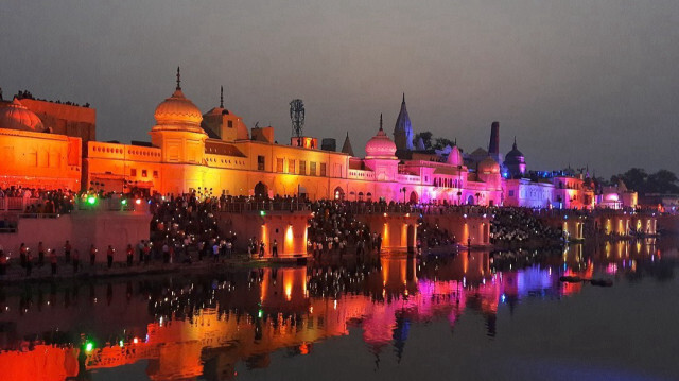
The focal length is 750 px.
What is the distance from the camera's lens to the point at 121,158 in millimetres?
43688

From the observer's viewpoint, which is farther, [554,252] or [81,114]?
[554,252]

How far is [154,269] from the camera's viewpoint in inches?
1377

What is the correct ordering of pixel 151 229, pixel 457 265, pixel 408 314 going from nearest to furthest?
pixel 408 314, pixel 151 229, pixel 457 265

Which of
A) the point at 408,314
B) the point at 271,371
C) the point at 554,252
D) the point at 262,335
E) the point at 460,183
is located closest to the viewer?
the point at 271,371

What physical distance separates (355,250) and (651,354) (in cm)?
2697

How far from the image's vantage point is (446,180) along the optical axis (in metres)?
74.9

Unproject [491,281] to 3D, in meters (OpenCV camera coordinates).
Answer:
(8.04, 4.82, 39.34)

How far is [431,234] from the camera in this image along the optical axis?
58.5 metres

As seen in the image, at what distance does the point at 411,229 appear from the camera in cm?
5403

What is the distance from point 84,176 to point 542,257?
34555 mm

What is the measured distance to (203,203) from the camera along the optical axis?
42406 mm

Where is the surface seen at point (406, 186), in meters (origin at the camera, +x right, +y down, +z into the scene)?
(6.21, -0.39, 68.69)

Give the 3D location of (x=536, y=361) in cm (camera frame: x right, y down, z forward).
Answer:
(574, 499, 2175)

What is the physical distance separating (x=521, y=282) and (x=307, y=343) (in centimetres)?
2025

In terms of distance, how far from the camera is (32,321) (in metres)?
23.5

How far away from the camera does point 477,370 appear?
20.4 meters

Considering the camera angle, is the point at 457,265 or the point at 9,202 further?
the point at 457,265

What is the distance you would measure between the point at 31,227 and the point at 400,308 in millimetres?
16638

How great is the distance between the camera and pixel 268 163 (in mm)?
54125

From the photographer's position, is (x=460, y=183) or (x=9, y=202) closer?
(x=9, y=202)

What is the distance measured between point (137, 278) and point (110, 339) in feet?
38.2

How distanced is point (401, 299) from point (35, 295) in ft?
47.3
